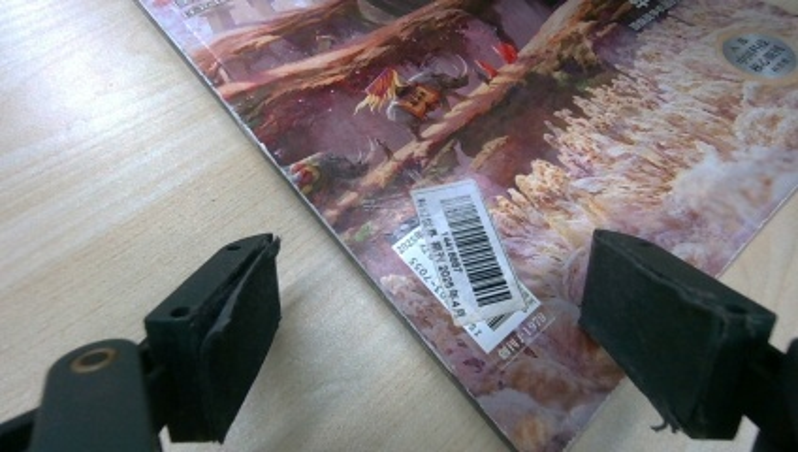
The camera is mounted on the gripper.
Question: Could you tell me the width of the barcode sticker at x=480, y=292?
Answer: 0.7 inches

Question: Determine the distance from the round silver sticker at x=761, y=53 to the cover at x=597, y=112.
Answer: 3.0 inches

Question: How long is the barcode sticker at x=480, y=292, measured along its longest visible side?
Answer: 1.5 inches

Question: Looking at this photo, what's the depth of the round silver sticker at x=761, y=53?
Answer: 5.9 inches

